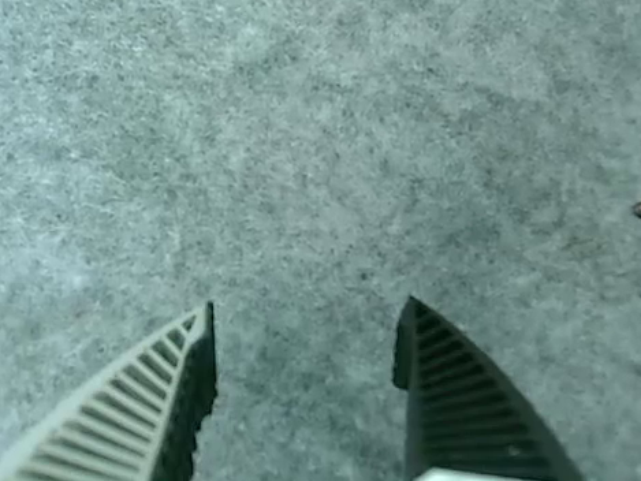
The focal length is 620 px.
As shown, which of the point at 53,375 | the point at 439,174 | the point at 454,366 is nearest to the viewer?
the point at 454,366

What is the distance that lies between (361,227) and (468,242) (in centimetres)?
3.0

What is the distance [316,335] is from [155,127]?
0.069 meters

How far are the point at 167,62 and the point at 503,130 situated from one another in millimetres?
96

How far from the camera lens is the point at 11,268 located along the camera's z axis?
148 millimetres

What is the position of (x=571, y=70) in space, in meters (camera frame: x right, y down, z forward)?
(0.074, -0.050, 0.186)

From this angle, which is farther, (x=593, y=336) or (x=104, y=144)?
(x=593, y=336)

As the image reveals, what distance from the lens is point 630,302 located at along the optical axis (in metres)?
0.182

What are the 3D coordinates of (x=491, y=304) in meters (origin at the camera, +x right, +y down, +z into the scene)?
(0.046, 0.017, 0.173)

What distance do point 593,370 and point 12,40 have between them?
0.588ft

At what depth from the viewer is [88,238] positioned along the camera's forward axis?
153 mm

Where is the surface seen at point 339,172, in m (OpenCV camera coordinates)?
(0.005, -0.018, 0.168)

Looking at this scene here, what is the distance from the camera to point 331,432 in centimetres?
16.1

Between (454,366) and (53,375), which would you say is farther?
(53,375)

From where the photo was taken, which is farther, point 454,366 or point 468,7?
point 468,7

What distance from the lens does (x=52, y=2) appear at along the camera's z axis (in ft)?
0.514

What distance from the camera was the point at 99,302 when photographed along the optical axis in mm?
152

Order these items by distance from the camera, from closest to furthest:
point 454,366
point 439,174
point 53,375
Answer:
1. point 454,366
2. point 53,375
3. point 439,174

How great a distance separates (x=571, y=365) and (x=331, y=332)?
68 mm

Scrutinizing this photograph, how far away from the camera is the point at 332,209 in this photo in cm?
16.6

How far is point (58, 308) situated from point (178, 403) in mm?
71

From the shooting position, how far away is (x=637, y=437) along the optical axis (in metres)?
0.178

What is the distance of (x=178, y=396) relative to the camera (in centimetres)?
9.5
